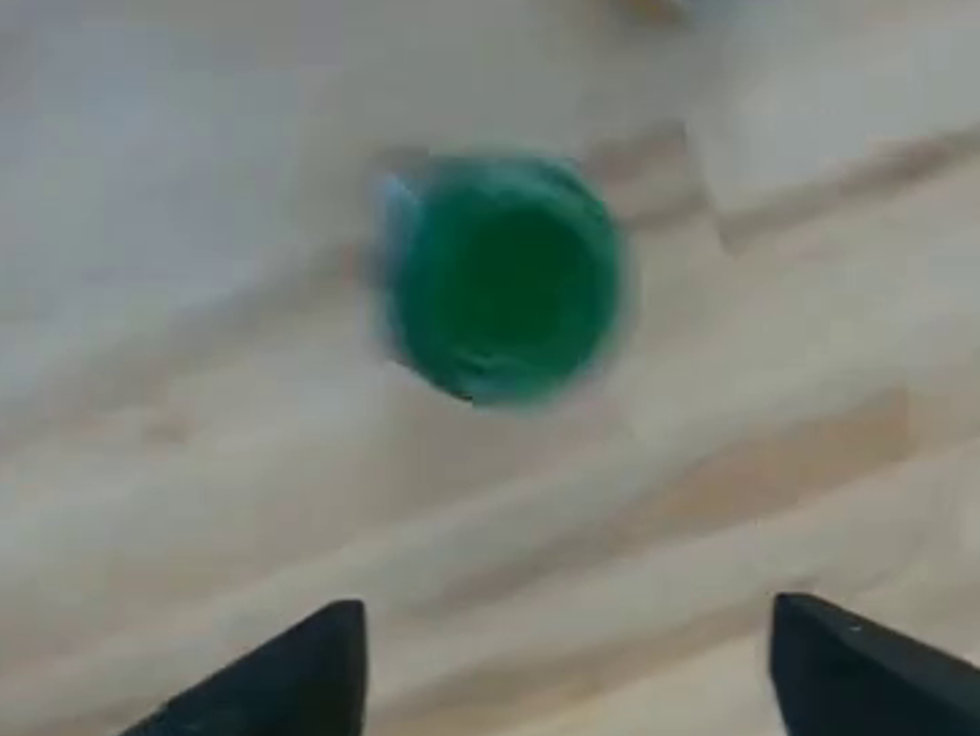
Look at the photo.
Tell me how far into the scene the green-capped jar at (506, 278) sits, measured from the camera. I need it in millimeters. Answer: 154 mm
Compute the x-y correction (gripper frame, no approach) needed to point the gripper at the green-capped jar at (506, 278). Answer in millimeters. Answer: 5 mm left; 36 mm up
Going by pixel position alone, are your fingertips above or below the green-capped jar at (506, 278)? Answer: below
